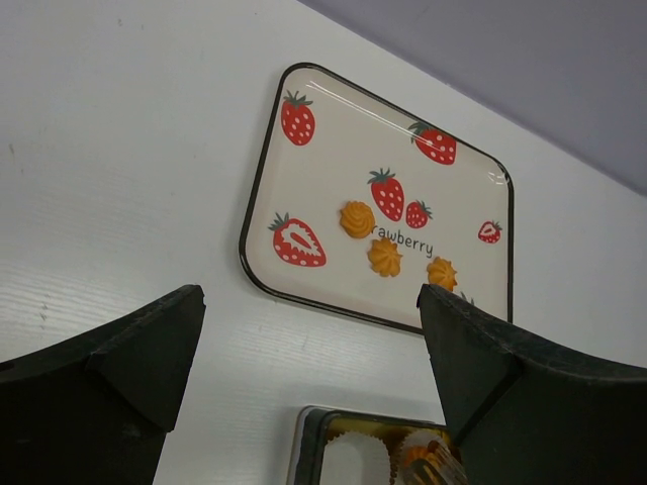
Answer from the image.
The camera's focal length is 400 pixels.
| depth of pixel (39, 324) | 28.4 cm. |
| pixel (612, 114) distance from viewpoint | 58.8 cm. |
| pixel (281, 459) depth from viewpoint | 34.0 cm. |
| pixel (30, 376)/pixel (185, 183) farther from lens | Pixel (185, 183). |
